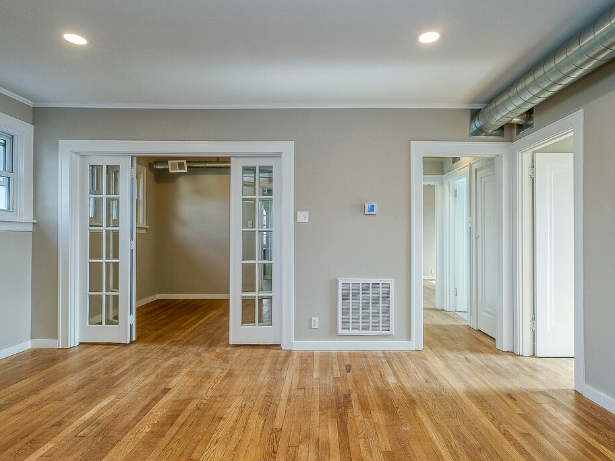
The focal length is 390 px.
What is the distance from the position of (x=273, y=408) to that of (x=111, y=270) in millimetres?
2652

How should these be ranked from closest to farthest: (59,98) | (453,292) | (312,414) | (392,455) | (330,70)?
(392,455) → (312,414) → (330,70) → (59,98) → (453,292)

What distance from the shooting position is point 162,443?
2217mm

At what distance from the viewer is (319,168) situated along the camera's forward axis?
4.14 metres

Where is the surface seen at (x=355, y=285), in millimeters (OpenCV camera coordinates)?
(505, 575, 4081)

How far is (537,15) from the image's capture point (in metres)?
2.42

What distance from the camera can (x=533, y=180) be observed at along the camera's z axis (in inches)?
151

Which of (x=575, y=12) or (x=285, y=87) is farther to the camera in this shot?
(x=285, y=87)

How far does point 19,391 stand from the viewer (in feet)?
9.82

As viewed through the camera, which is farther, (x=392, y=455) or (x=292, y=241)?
(x=292, y=241)

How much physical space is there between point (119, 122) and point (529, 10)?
383 cm

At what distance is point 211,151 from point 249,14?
189 cm

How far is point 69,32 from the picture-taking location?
8.94 ft

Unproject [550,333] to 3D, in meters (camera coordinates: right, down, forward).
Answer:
(2.39, 1.02, 3.80)

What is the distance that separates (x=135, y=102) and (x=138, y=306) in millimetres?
3655

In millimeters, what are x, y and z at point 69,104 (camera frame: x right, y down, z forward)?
(-2512, -1326, 4191)

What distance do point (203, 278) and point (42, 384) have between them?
162 inches

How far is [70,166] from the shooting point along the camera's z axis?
4.21 meters

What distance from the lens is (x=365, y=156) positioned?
412 cm

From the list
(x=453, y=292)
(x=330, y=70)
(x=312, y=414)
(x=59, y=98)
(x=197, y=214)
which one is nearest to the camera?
(x=312, y=414)

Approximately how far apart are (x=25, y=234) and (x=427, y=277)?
27.3 ft

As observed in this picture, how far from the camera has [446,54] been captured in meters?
2.98

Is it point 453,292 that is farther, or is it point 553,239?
point 453,292
